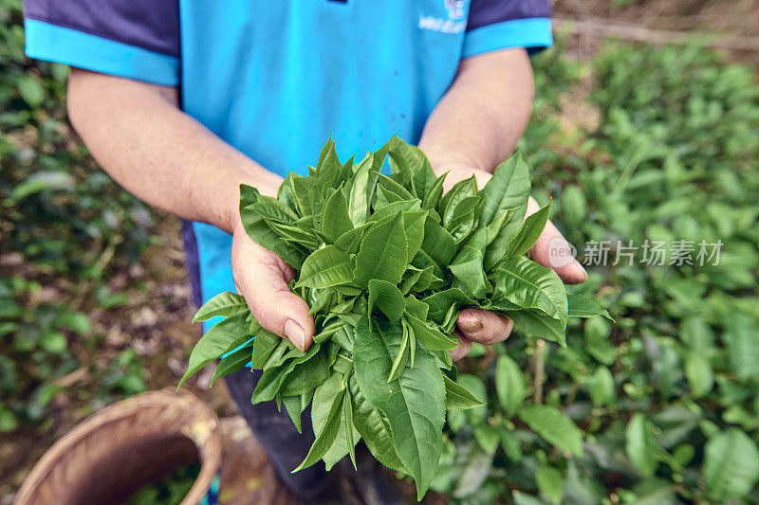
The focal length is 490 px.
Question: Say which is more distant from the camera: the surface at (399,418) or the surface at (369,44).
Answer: I think the surface at (369,44).

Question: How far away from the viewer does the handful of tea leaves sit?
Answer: It's roughly 9.6 inches from the lens.

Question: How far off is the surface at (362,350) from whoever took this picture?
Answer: It's roughly 9.3 inches from the lens.

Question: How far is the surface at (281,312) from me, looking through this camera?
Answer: It's about 9.8 inches away.

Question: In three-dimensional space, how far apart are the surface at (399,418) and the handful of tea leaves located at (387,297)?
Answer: About 2.3 inches apart.

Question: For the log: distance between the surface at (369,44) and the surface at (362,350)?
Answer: Roughly 9.2 inches.

